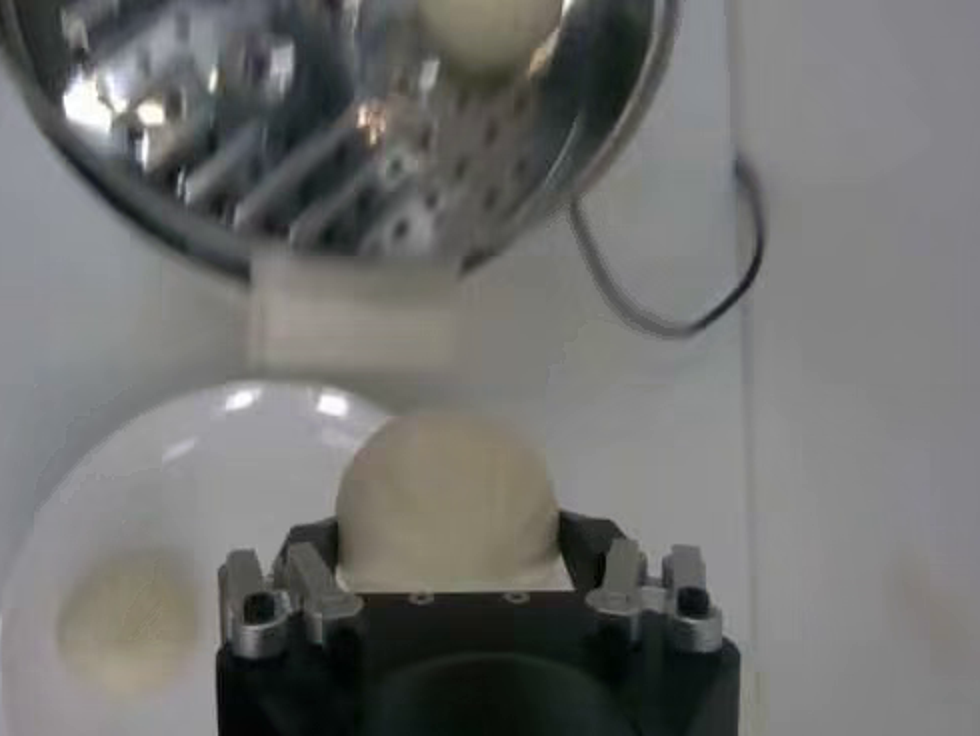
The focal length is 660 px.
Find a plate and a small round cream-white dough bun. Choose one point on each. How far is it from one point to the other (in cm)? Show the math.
Plate: pixel (221, 469), depth ~ 42.8 cm
Small round cream-white dough bun: pixel (127, 623), depth ~ 41.3 cm
Offset across the image ~ 11.0 cm
Depth offset = 42.8 - 41.3 = 1.5 cm
Straight-line distance = sqrt(offset across the image**2 + depth offset**2) = sqrt(11.0**2 + 1.5**2) = 11.1 cm
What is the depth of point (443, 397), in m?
0.48
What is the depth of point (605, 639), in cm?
14.8
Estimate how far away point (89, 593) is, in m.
0.41
